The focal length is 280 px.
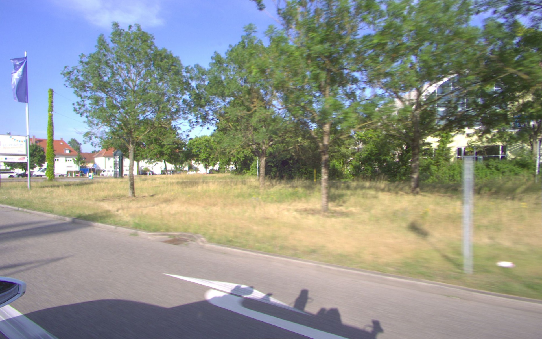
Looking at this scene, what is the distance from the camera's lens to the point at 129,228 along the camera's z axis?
7.46 meters

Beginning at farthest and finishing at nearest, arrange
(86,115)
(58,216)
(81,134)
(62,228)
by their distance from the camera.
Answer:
(86,115) → (81,134) → (58,216) → (62,228)

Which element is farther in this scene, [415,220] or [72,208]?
[72,208]

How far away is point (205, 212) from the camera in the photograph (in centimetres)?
988

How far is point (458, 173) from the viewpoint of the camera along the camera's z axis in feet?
78.0

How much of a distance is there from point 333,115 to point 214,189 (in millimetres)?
11714

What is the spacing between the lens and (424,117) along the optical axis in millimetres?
16732

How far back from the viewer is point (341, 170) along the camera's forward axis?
30584 millimetres

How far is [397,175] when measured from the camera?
26.6 m

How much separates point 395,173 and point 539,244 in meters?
22.2

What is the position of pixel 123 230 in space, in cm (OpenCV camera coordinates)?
(-398, 145, 747)

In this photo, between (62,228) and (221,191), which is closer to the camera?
(62,228)

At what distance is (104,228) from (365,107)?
829 centimetres

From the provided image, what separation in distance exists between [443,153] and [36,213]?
28668mm

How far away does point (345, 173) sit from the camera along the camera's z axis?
30386 millimetres

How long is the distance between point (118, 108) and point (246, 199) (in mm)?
9233

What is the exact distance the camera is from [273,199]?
1250 cm

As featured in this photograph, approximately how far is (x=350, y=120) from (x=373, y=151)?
21.7 metres

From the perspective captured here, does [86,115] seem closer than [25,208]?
No

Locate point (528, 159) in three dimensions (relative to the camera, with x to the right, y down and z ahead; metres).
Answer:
(19.88, -1.12, 21.46)

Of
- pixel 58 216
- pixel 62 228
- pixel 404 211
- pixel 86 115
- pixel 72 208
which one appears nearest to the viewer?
pixel 62 228

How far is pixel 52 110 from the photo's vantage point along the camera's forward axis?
36.7m

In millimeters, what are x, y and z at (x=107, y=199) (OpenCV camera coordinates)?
(-9336, 1352, 15808)
